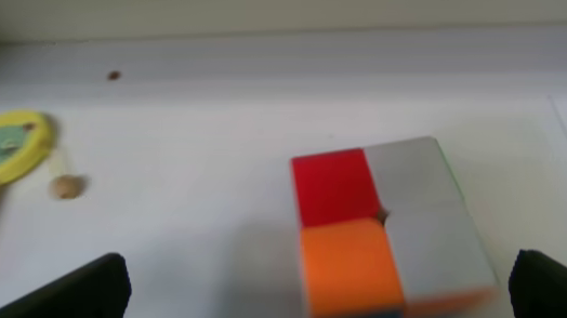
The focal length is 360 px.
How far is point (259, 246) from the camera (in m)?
0.162
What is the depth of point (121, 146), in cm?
20.0
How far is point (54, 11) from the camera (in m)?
0.238
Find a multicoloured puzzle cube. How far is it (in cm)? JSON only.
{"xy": [397, 265], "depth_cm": 10.3}
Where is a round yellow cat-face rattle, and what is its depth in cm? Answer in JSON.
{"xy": [4, 145], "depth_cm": 19.3}
